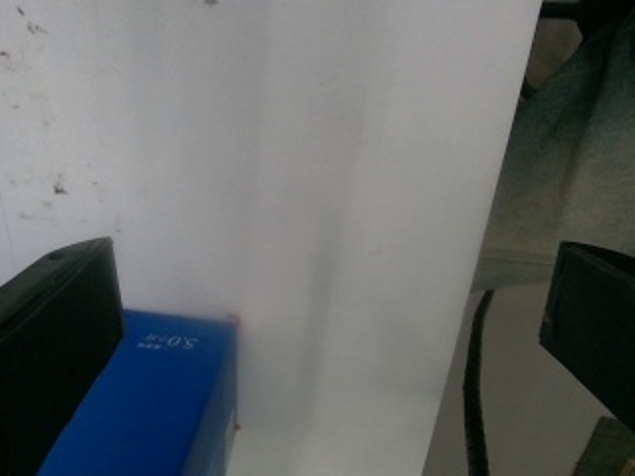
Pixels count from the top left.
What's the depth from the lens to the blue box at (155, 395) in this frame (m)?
About 0.214 metres from the camera.
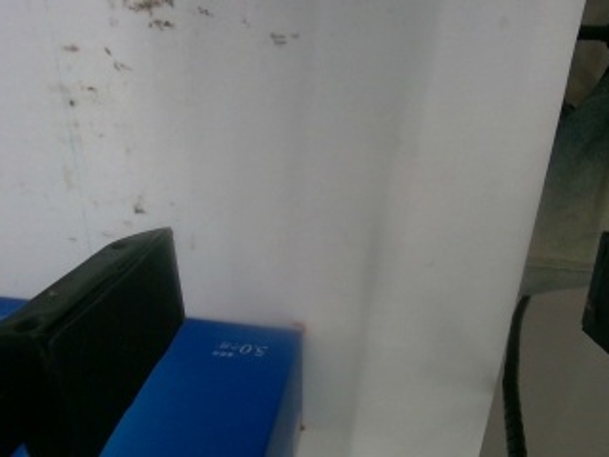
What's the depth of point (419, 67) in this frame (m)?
About 0.226 metres from the camera.
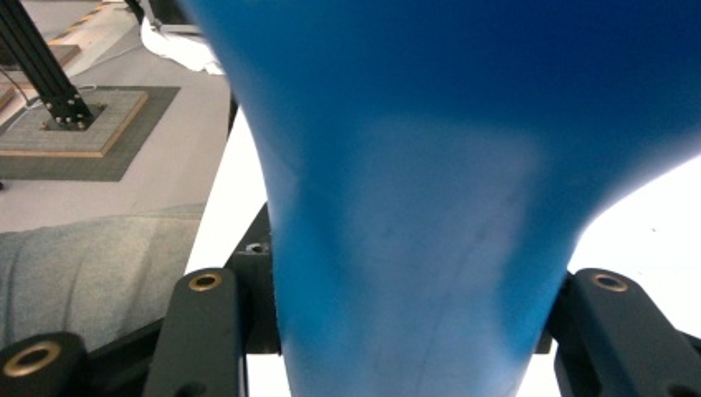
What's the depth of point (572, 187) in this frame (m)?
About 0.048 metres from the camera.
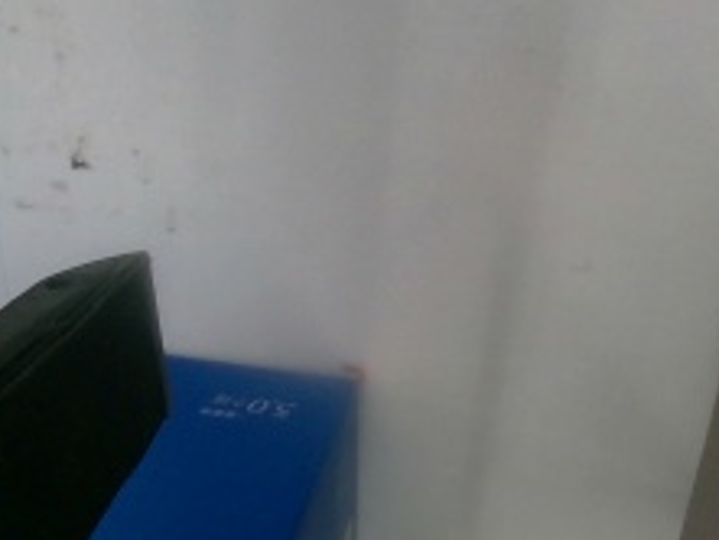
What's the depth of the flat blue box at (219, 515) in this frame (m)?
About 0.223 metres from the camera.
